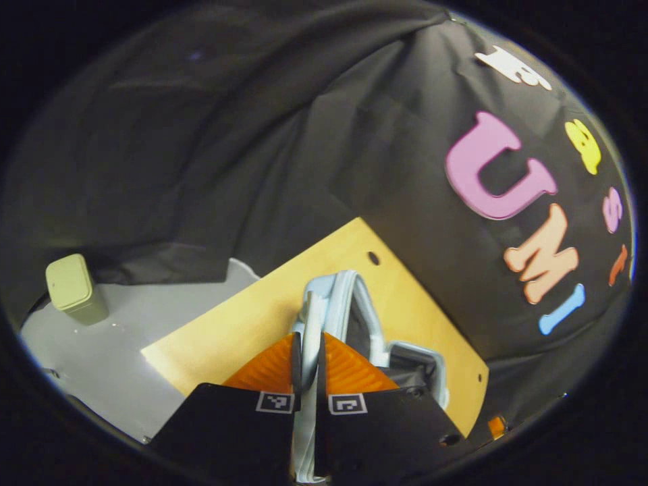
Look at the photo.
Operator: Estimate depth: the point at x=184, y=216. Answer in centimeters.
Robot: 63.9 centimeters
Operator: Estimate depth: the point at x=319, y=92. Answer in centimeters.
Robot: 52.4 centimeters
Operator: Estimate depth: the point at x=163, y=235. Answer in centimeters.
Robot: 63.2 centimeters
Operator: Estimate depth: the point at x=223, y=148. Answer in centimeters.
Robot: 53.1 centimeters
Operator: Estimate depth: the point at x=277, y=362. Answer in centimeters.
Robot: 9.5 centimeters
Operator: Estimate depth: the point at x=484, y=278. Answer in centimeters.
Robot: 58.6 centimeters
